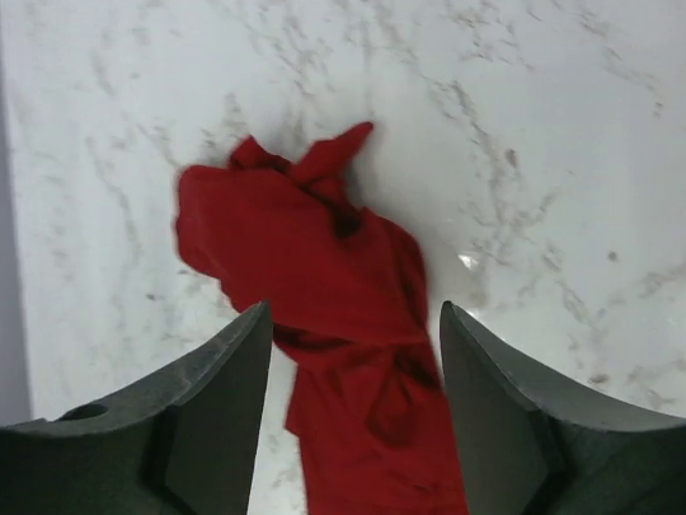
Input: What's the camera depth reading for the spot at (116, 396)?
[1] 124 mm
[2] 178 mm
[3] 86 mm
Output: [3]
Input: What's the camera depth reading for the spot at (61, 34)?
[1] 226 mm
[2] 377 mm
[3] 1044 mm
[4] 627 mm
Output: [4]
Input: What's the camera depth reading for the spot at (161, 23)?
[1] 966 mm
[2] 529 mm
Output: [2]
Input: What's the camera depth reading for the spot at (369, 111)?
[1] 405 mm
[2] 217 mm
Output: [1]
